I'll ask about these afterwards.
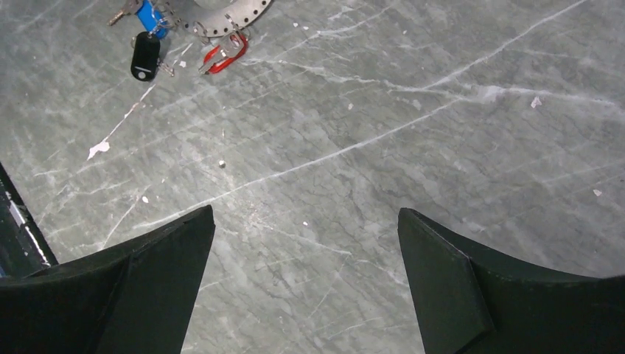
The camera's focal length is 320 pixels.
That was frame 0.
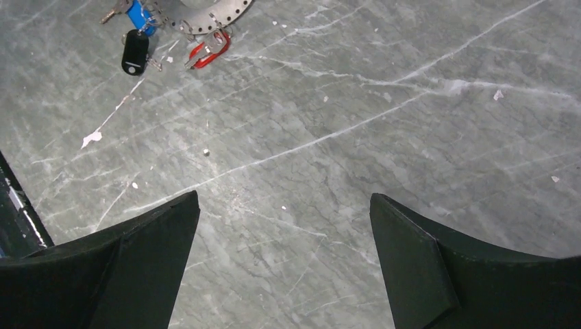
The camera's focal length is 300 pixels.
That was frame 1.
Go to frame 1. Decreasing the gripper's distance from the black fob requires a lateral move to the left.
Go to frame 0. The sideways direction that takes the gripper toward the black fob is left.
